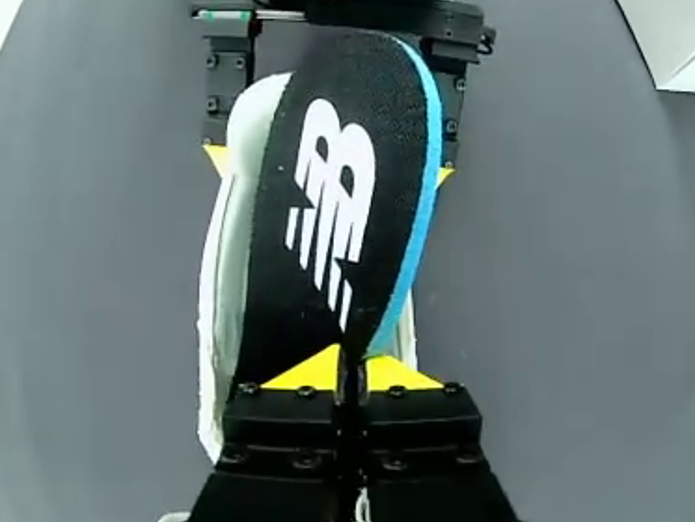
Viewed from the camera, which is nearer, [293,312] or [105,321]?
[293,312]

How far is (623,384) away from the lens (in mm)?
194

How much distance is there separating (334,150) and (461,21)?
8.6 centimetres

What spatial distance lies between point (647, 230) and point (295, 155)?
230 mm

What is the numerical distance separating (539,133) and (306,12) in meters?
0.162

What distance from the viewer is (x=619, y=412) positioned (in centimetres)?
19.2

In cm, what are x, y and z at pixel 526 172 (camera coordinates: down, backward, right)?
(-5.1, -21.4, 10.8)

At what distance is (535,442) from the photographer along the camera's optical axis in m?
0.197

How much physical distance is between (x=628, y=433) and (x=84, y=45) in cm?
53.5

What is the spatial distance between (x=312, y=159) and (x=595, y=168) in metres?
0.199

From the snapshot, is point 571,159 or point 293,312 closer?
point 293,312

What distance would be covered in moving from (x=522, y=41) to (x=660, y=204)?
15.0 centimetres

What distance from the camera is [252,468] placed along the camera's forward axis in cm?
7.2

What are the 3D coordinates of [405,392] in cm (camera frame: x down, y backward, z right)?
(3.1, -8.7, 1.3)

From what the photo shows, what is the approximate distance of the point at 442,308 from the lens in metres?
0.212

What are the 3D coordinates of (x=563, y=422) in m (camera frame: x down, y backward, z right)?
(0.102, -0.197, 0.127)

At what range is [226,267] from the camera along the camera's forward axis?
13.8 cm

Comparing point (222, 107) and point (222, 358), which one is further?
point (222, 107)

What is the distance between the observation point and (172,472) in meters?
0.215

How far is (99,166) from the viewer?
24.4 cm

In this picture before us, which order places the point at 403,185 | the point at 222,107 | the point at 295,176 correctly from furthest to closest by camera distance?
the point at 222,107 > the point at 295,176 > the point at 403,185

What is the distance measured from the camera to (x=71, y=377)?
9.02 inches

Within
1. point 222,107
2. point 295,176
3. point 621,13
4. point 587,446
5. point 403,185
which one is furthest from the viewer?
point 621,13
